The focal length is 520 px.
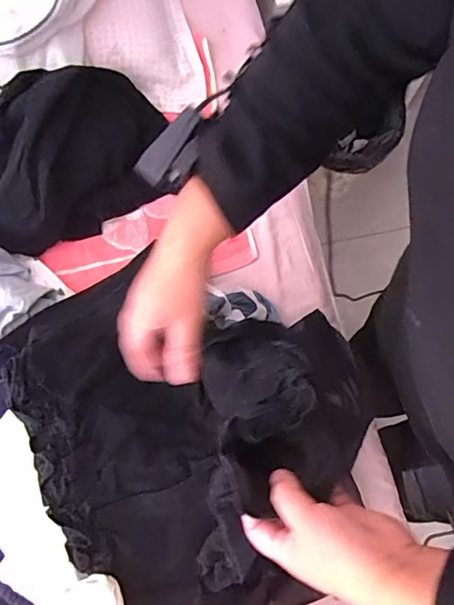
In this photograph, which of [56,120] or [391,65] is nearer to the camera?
[391,65]

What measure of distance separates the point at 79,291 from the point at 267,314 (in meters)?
0.30

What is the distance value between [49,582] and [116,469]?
158 millimetres

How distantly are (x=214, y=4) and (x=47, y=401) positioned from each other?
77.3 cm

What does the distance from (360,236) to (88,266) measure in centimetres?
76.6

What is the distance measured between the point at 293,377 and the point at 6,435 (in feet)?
1.21

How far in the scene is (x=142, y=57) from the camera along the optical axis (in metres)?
0.86

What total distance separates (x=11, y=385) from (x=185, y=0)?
0.72 m

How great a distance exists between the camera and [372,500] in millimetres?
742

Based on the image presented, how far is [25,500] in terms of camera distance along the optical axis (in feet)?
2.00

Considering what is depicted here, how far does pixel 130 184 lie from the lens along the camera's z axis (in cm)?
82.6

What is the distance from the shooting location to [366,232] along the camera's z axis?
1339mm

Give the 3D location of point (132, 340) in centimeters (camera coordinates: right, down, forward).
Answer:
(-8.6, 3.3, 47.5)

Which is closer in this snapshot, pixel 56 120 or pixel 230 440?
pixel 230 440

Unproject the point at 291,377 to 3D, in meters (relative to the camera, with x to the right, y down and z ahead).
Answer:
(0.056, 0.064, 0.451)

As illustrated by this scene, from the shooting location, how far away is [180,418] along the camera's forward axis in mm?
608

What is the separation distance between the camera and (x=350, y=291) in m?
1.37

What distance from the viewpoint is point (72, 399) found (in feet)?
1.91

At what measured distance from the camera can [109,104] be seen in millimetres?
787

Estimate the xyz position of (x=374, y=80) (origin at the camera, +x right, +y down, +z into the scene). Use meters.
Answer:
(0.112, -0.171, 0.389)
